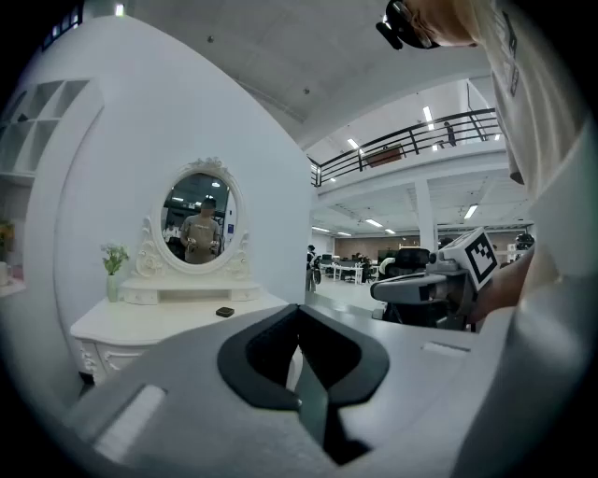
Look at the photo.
What distance separates the spot at pixel column 377, row 183 from the camera in inches?
107.6 inches

Of the spot at pixel column 370, row 241 and the spot at pixel column 306, row 256, which sits deeper in the scene?
the spot at pixel column 370, row 241

Please determine how far apart the spot at pixel column 286, row 250 and the spot at pixel column 177, row 292 are. I need it in inches.
32.2 inches

